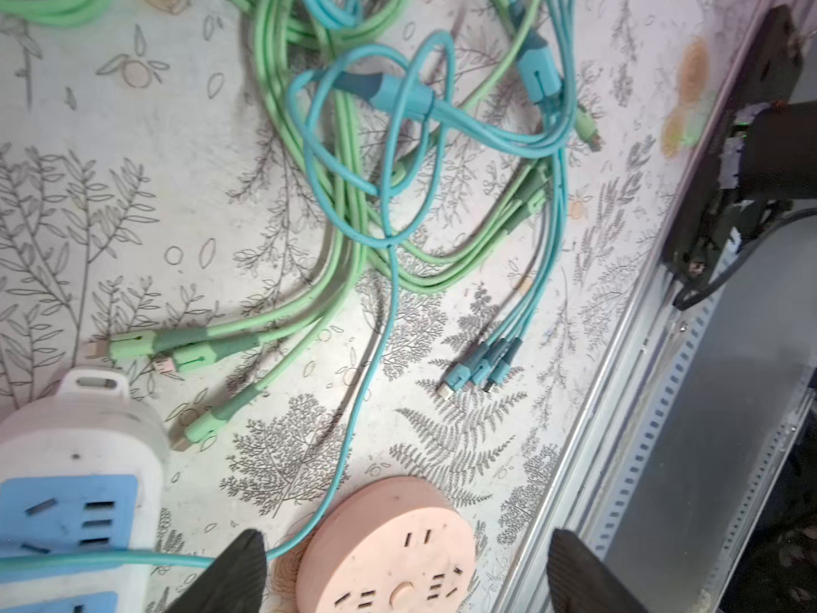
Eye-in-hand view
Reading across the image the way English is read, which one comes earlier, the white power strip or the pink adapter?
The white power strip.

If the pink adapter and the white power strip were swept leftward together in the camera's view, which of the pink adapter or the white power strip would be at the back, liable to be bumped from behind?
The pink adapter.

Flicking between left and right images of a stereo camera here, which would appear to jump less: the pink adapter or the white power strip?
The pink adapter.

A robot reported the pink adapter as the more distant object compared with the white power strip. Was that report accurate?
Yes.

